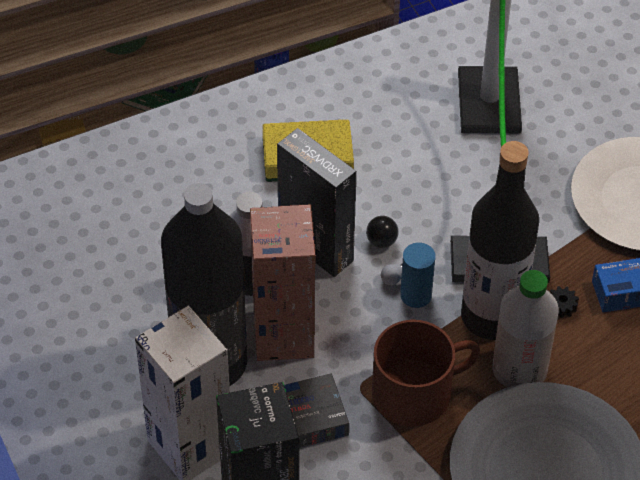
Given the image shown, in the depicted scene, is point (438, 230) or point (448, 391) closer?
point (448, 391)

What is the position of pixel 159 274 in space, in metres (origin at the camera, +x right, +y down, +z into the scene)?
(-0.195, 0.042, 2.326)

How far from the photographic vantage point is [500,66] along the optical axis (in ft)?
7.64

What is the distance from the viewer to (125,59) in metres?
3.51

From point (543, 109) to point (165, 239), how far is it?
25.80 inches

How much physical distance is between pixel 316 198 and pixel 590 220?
1.183 ft

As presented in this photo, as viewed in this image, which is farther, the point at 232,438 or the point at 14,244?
the point at 14,244

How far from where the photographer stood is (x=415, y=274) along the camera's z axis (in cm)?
224.5

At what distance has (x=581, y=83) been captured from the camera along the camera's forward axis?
2520 mm

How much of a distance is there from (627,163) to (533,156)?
11.9cm

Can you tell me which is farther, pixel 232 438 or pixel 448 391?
pixel 448 391

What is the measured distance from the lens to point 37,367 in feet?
7.36

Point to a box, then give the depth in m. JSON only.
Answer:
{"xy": [317, 410], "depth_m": 2.177}

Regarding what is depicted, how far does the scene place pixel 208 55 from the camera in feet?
11.54

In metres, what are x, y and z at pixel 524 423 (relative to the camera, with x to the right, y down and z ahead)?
(0.234, 0.210, 2.192)

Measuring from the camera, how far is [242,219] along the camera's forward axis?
7.227ft

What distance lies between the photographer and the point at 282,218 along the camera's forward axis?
2125mm

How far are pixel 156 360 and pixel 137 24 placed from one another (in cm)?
145.8
